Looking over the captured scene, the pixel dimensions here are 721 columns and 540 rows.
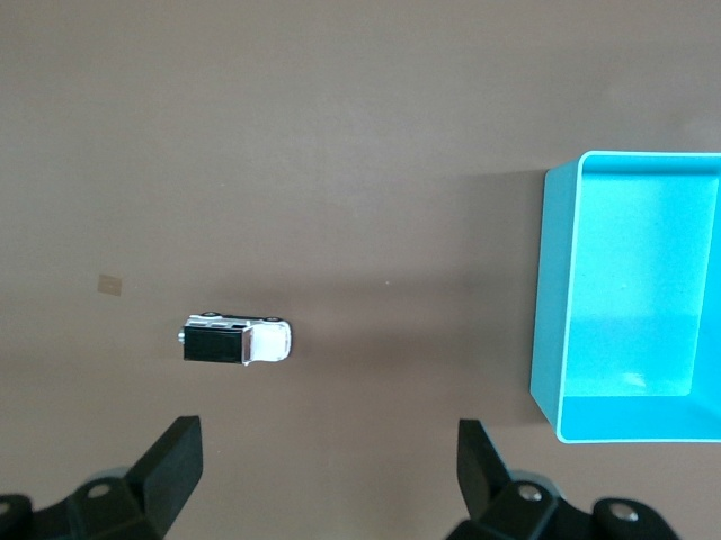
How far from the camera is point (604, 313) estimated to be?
1.856 ft

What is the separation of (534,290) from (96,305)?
22.17 inches

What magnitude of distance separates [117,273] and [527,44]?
0.578 m

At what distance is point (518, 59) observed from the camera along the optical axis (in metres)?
0.519

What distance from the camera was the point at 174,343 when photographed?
563 millimetres

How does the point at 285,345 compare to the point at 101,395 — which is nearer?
the point at 285,345

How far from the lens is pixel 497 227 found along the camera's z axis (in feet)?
1.801

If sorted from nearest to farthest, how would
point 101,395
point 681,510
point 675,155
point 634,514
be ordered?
point 634,514
point 675,155
point 101,395
point 681,510

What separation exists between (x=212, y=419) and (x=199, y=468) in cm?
46.7

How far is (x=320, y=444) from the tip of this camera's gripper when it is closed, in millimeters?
459

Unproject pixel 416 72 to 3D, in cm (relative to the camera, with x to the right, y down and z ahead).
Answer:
(6.3, -23.9, 52.0)

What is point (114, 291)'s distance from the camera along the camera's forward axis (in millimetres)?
552

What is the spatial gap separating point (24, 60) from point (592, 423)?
0.802 metres

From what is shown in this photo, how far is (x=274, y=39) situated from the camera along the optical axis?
0.512 metres

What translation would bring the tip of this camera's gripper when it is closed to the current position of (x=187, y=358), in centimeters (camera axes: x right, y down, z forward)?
(-17.8, 3.3, 30.2)

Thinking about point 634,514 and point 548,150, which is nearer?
point 634,514

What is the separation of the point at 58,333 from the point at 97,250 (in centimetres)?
12.4

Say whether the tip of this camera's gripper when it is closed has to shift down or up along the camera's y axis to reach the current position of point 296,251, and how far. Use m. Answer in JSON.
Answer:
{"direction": "up", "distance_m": 0.085}

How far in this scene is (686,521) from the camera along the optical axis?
0.612 metres

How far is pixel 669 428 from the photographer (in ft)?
1.677

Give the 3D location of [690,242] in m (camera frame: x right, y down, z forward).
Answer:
(0.419, -0.038, 0.554)

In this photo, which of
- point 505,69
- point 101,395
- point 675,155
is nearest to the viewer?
point 675,155

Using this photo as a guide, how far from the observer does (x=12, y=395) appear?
56.9cm

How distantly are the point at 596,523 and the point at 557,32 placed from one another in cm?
57.1

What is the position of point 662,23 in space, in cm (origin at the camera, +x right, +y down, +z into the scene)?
(35.8, -29.7, 51.6)

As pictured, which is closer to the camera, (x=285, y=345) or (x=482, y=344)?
(x=285, y=345)

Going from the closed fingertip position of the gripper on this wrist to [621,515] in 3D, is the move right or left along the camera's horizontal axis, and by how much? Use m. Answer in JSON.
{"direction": "right", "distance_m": 0.067}
